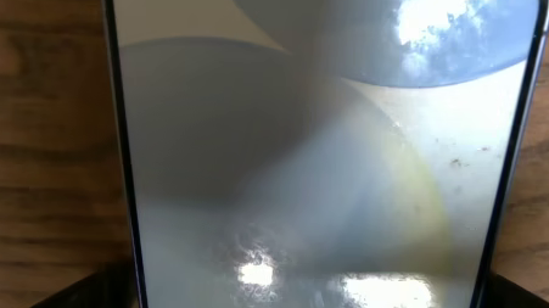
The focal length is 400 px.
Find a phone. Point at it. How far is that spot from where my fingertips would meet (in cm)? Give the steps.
Where the fingertips would meet: pixel (299, 290), depth: about 9.5 cm
Phone: pixel (328, 60), depth: about 6.7 cm
Forward = object depth - fingertip depth = 6.7 - 9.5 = -2.8 cm
Right of the fingertips: about 0.5 cm
Down from the fingertips: about -4.9 cm
Straight-line distance = sqrt(forward^2 + right^2 + down^2) = sqrt((-2.8)^2 + 0.5^2 + (-4.9)^2) = 5.7 cm
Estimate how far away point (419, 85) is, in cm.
6.9
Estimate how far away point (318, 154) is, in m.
0.074
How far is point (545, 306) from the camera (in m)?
0.074
